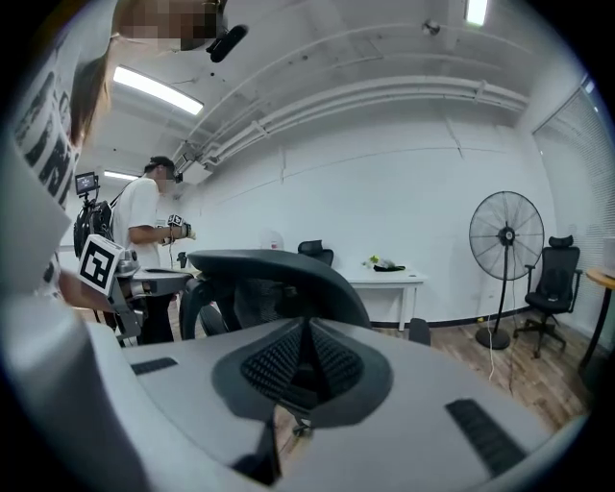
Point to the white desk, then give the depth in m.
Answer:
(383,280), 1.055 m

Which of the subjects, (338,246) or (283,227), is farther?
(283,227)

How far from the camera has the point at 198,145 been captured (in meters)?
2.203

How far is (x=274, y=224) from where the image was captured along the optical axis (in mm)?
2167

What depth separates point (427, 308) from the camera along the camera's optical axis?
1325mm

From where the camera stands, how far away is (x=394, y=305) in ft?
4.956

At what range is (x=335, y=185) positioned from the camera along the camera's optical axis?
1.776 m

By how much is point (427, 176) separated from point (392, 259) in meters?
1.082

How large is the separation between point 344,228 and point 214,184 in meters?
3.187

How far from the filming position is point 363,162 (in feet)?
5.340

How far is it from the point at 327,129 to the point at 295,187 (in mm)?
1050

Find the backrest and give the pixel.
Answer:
(269,269)

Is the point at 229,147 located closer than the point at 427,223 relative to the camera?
No

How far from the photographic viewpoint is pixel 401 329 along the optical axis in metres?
1.443

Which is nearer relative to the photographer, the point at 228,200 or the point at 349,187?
the point at 349,187

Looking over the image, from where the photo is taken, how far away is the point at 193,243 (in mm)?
3330

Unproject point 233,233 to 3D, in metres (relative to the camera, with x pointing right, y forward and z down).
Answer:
(-1.452, 2.579, -0.218)

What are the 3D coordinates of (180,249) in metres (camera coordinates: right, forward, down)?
(-4.023, 3.643, 0.125)

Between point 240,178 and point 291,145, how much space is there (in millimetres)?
1195
